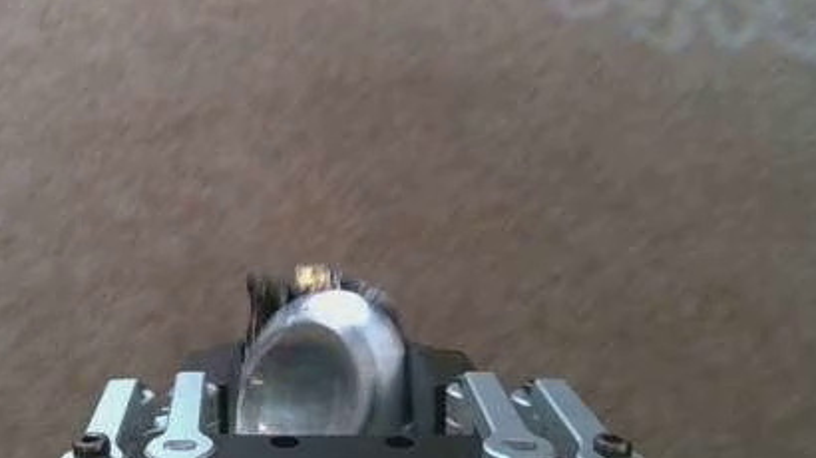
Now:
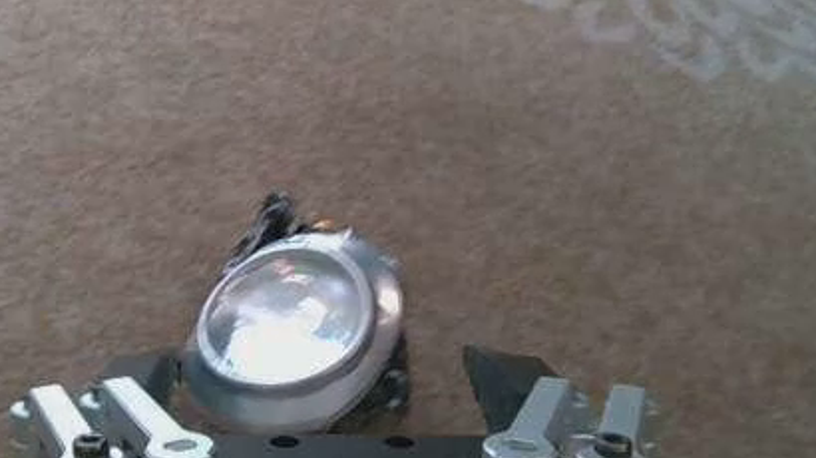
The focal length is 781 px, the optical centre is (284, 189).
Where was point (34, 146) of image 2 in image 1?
[53, 123]
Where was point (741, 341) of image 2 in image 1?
[676, 283]
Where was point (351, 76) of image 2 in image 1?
[337, 54]
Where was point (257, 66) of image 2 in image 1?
[251, 47]
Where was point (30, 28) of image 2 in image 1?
[48, 18]
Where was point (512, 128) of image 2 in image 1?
[483, 98]
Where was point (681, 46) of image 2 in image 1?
[652, 19]
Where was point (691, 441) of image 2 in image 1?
[621, 366]
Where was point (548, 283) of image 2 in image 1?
[504, 235]
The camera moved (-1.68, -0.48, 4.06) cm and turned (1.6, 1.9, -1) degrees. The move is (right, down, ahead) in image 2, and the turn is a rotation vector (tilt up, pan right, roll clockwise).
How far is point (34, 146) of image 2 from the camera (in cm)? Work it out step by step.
Match in image 1: (53, 123)
Lens distortion: small
Corrected for the turn = (53, 123) rotated by (-1.6, -1.9, 1) degrees = (26, 140)
Parallax in x = 26 - 34 = -8 px, too small to triangulate
Depth ≈ 30.5 cm
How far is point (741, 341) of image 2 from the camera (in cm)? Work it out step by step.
Match in image 1: (676, 283)
Lens distortion: small
Corrected for the turn = (676, 283) rotated by (-1.6, -1.9, 1) degrees = (644, 310)
Parallax in x = 644 - 741 = -97 px
Pixels from centre = 644 - 284 = 360 px
Depth = (focal length · move right - pixels from centre · move ahead) / parallax = (781 · (-1.68) - 360 · 4.06) / (-97) = (-1312.08 - 1461.6) / (-97) = -2773.68 / (-97) = 28.6 cm
